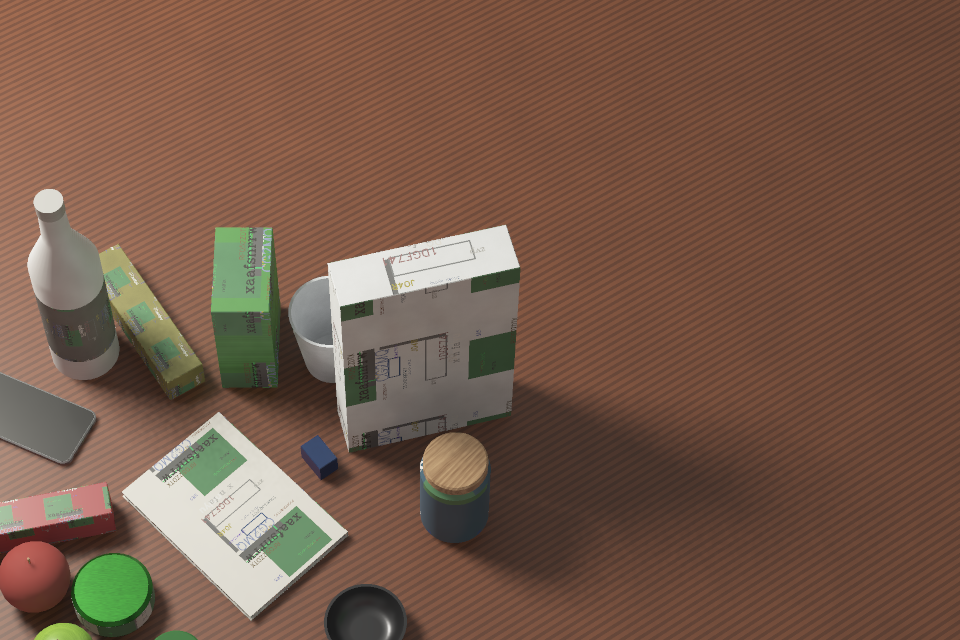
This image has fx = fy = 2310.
quick q: the box at [424, 337] under 5 m from the cam? (yes/no)
Answer: yes
The jar at [454, 487] is how far from the camera? Answer in a sentence.
Answer: The camera's distance to the jar at [454, 487] comes out to 2.39 m.
Estimate, in the real 3D scene, the distance from the spot at pixel [917, 560] to the can at [113, 594]. Answer in a sentence.
Answer: The distance separating the spot at pixel [917, 560] and the can at [113, 594] is roughly 0.86 m.
What is the Euclidean distance between the box at [424, 337] and the jar at [454, 487]? Answer in a sentence.
Answer: Going straight from the box at [424, 337] to the jar at [454, 487] covers 0.16 m.
